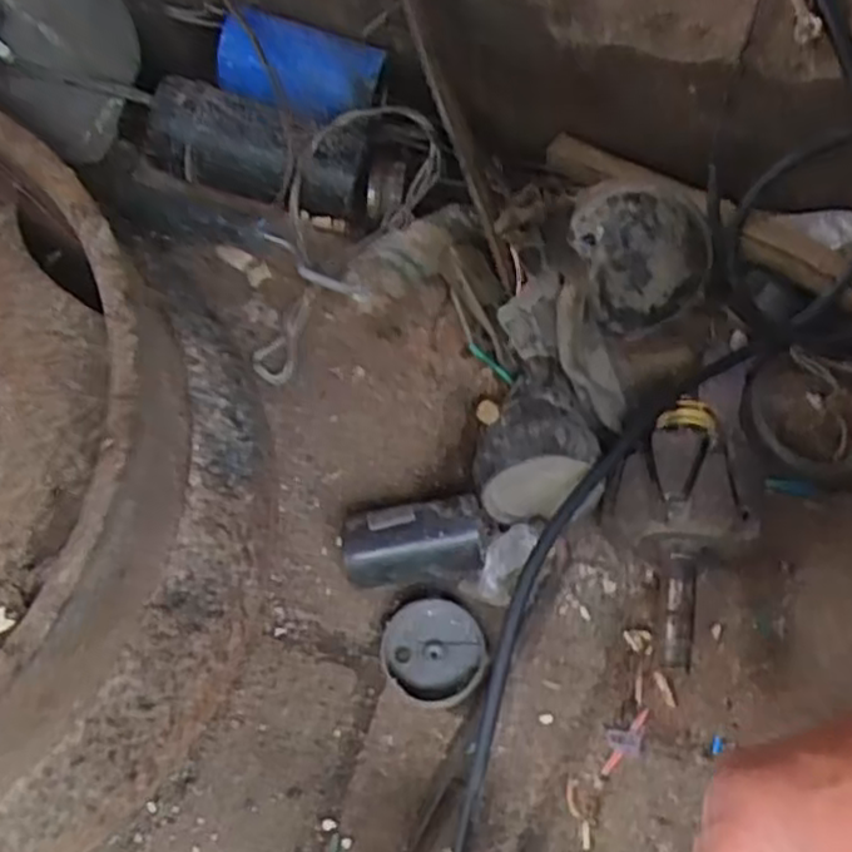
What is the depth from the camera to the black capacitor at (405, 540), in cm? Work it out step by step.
Edges: (341, 554), (488, 531)
Actual span across the line of sight ≈ 8.2 cm
Span in pixels = √((488 - 341)² + (554 - 531)²) = 149 px
Focal length ≈ 890 px
Distance from the camera = focal length × actual span / span in pixels = 890 × 8.2 / 149 = 49.0 cm
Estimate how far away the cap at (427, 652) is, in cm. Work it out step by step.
Edges: (433, 597), (433, 708)
Actual span across the line of sight ≈ 5.9 cm
Span in pixels = 708 - 597 = 111 px
Distance from the camera = focal length × actual span / span in pixels = 890 × 5.9 / 111 = 47.3 cm
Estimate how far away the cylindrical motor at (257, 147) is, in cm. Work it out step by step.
Edges: (147, 119), (405, 185)
Actual span across the line of sight ≈ 16.2 cm
Span in pixels = √((405 - 147)² + (185 - 119)²) = 266 px
Distance from the camera = focal length × actual span / span in pixels = 890 × 16.2 / 266 = 54.2 cm
